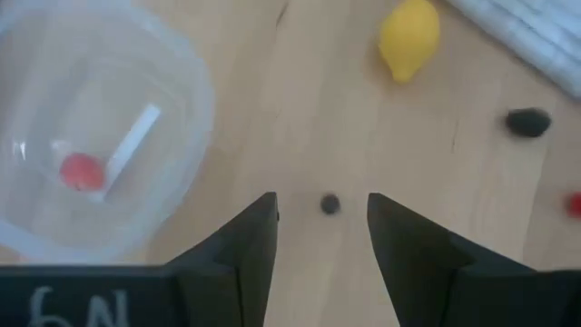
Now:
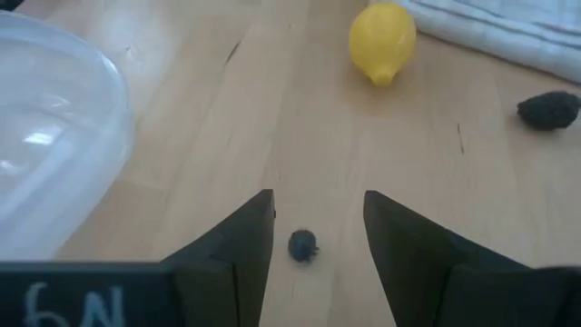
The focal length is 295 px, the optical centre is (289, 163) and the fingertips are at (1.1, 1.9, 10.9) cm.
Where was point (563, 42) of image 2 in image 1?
[573, 56]
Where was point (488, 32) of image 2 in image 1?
[518, 31]
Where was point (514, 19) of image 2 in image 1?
[546, 20]
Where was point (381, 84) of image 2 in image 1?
[400, 81]
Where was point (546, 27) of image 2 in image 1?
[568, 36]
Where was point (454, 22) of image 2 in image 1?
[493, 14]
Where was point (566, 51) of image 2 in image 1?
[571, 66]
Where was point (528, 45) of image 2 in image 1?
[544, 52]
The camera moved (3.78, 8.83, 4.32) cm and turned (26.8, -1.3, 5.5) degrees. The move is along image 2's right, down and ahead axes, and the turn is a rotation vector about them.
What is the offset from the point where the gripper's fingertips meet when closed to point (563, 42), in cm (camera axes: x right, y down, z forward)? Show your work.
In image 1: (573, 56)
Lens distortion: small
With the camera's turn undone = (573, 56) rotated by (-26.8, 1.3, -5.5) degrees = (560, 172)
Parallax in y = 172 - 42 = 130 px
Pixels from centre = 172 - 163 = 9 px
Depth = (focal length * move down - pixels from centre * move ahead) / parallax = (295 * 8.83 - 9 * 4.32) / 130 = (2604.85 - 38.88) / 130 = 2565.97 / 130 = 19.7 cm
Right of the camera ≈ 18.5 cm
Down from the camera ≈ -8.2 cm
From the fingertips = (right, down, depth) - fingertips = (18.5, -8.2, 19.7) - (1.1, 1.9, 10.9) = (17.4, -10.1, 8.8) cm
Between the fingers? no
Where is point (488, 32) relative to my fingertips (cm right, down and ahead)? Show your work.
In image 1: (518, 31)
Lens distortion: small
With the camera's turn undone = (518, 31) rotated by (-26.8, 1.3, -5.5) degrees = (499, 157)
Parallax in y = 157 - 32 = 125 px
Pixels from centre = 157 - 163 = -6 px
Depth = (focal length * move down - pixels from centre * move ahead) / parallax = (295 * 8.83 - (-6) * 4.32) / 125 = (2604.85 - (-25.92)) / 125 = 2630.77 / 125 = 21.0 cm
Right of the camera ≈ 14.4 cm
Down from the camera ≈ -9.5 cm
From the fingertips = (right, down, depth) - fingertips = (14.4, -9.5, 21.0) - (1.1, 1.9, 10.9) = (13.3, -11.4, 10.1) cm
Between the fingers? no
